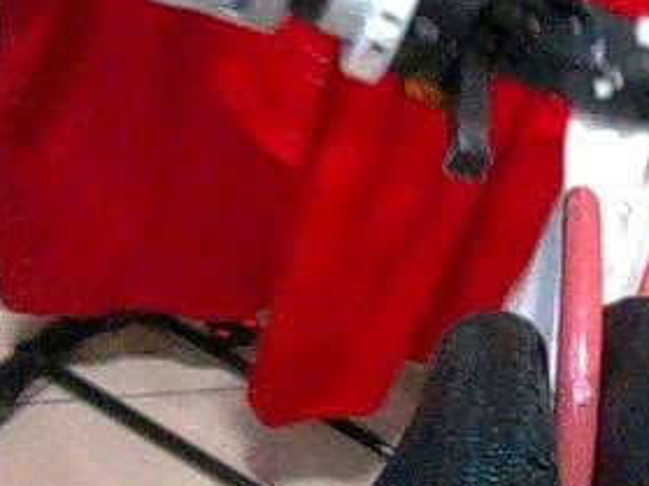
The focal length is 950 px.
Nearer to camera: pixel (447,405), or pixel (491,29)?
pixel (447,405)

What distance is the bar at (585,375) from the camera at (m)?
0.078 m

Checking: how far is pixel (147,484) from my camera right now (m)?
1.031 m

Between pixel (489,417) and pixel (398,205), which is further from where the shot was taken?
pixel (398,205)

